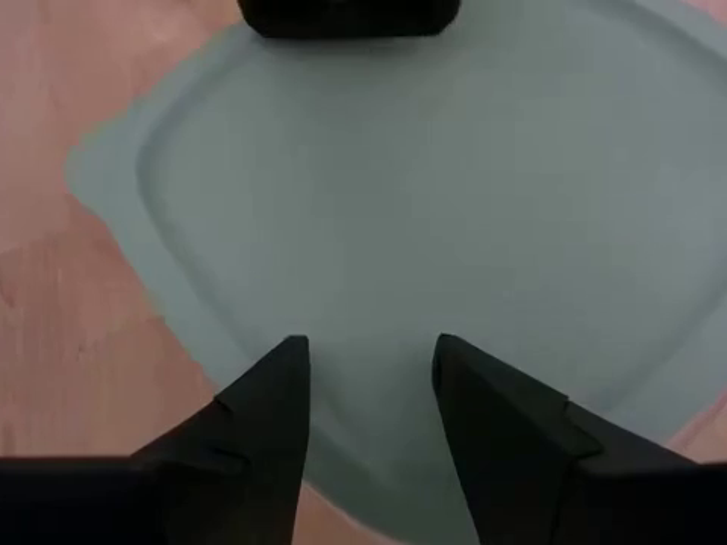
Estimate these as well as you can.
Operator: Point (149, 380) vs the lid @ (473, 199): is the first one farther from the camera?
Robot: Yes.
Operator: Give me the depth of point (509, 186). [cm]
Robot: That's 14.4 cm.
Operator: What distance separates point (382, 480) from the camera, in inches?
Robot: Its depth is about 4.8 in.
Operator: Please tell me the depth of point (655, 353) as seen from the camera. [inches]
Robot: Around 5.1 in.
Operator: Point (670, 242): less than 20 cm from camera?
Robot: Yes.
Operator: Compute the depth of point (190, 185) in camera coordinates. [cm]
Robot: Around 15.3 cm.
